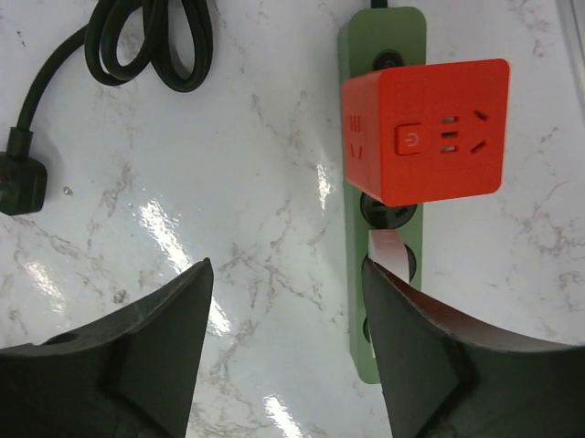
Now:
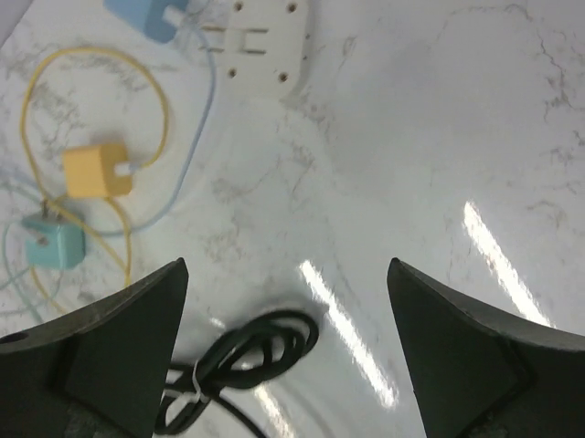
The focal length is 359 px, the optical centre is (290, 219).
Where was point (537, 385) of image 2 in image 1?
on the gripper
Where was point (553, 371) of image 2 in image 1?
on the gripper
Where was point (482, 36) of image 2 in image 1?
out of view
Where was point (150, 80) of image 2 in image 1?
out of view
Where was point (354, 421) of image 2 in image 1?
[211, 176]
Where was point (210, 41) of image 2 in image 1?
out of view
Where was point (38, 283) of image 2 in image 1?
out of view
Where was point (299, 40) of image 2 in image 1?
out of view
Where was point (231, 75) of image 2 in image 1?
out of view
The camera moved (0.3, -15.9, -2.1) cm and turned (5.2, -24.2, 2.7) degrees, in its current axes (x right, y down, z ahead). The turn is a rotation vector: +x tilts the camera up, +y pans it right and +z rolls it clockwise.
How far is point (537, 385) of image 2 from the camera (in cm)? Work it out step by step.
In image 1: it moves with the camera, so can't triangulate
Depth by eye ≈ 5.9 cm
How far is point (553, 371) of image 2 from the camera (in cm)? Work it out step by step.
In image 1: it moves with the camera, so can't triangulate
Depth by eye ≈ 5.5 cm
